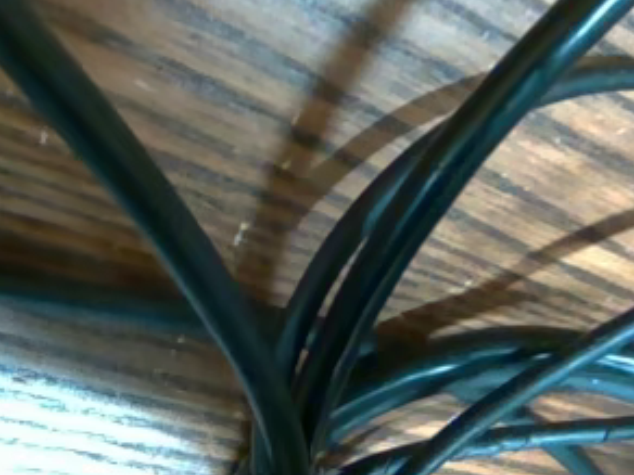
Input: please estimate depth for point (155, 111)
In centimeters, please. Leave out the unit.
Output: 7.6
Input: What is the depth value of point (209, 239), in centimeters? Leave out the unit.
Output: 7.7
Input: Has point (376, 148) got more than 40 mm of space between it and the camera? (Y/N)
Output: Y
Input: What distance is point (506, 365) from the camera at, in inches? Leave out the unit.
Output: 3.9
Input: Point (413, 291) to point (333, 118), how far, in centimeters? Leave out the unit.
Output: 2.7
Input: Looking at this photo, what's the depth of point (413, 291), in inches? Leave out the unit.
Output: 3.8
